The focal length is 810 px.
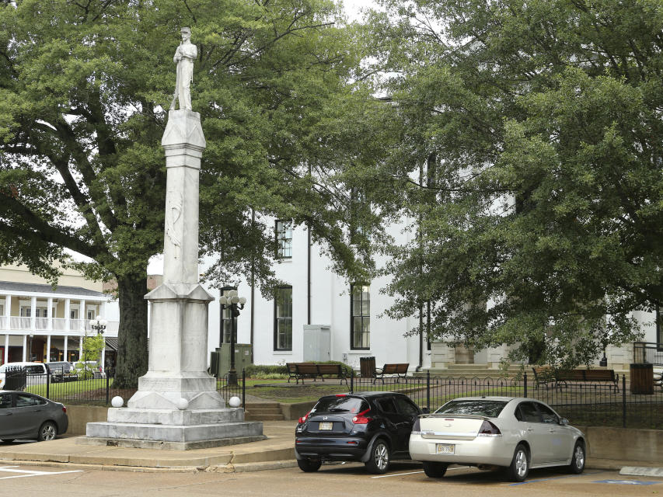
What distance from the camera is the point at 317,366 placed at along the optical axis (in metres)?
34.5

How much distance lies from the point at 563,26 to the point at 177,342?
36.5 ft

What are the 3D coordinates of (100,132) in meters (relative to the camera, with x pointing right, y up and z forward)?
(-7.30, 3.67, 25.70)

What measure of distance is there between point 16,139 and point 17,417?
891 cm

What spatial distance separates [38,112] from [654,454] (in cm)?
1810

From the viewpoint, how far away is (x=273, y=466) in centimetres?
1600

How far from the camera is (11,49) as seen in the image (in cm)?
2396

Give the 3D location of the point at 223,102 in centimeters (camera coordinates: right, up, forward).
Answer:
(-309, 416, 2319)

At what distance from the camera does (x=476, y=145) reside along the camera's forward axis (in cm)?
1922

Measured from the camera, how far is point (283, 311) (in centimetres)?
4917

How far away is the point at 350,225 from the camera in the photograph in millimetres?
26763

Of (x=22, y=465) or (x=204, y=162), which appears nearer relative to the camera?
(x=22, y=465)

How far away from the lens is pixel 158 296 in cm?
1821

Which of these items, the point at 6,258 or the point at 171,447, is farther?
the point at 6,258

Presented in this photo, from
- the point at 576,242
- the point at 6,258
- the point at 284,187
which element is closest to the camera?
the point at 576,242

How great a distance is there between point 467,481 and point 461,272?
17.7 ft

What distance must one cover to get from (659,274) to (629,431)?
403cm

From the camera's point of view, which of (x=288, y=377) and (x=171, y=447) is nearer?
(x=171, y=447)

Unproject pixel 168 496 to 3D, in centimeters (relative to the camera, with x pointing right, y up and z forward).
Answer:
(-232, -352, 1152)

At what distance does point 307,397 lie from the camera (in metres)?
28.5

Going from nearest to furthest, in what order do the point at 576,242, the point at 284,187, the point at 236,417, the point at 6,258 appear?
the point at 576,242
the point at 236,417
the point at 284,187
the point at 6,258

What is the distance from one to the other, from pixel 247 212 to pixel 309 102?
4606mm

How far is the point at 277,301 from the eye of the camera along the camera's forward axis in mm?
48549
